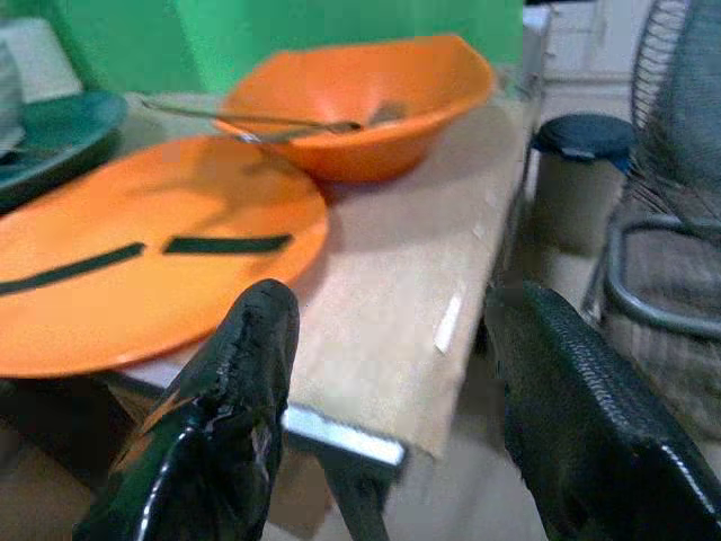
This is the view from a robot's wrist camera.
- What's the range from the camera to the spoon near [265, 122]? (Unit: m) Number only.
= 0.32
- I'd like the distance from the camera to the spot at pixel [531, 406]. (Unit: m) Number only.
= 0.08
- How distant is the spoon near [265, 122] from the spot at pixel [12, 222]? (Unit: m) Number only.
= 0.18
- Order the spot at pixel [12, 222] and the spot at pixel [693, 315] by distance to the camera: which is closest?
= spot at pixel [12, 222]
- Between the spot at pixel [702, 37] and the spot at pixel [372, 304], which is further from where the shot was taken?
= spot at pixel [702, 37]
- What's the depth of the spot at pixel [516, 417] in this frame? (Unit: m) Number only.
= 0.08
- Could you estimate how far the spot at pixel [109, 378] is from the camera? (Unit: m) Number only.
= 0.22
